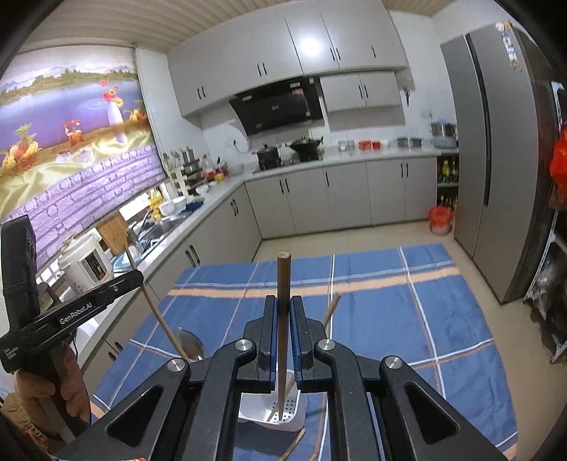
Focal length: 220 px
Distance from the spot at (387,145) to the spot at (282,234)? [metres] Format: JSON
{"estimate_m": 1.557}
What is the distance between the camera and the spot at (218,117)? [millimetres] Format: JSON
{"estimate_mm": 2271}
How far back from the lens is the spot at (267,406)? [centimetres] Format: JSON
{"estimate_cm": 25.2}
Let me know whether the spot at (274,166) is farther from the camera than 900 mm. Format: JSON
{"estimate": true}
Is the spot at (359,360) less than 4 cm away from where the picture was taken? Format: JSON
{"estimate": false}
